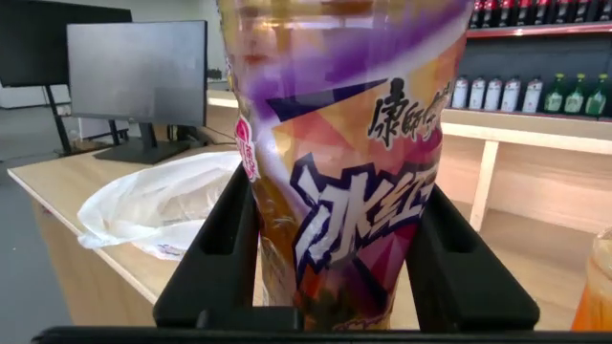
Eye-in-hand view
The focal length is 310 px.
Measured from the camera, the spot at x=88, y=117 is 98.8 cm away.
Along the camera's viewing axis, the spot at x=355, y=54 is 6.1 cm out.
The spot at x=91, y=298 has a depth from the camera of 111.8 cm.
The real-world distance between the spot at x=566, y=172 and the spot at x=91, y=298 is approximately 141.3 cm.
The distance from the camera to the spot at x=557, y=104 is 160.9 cm.
As for the spot at x=85, y=301 and the spot at x=278, y=206, the farther away is the spot at x=85, y=301.
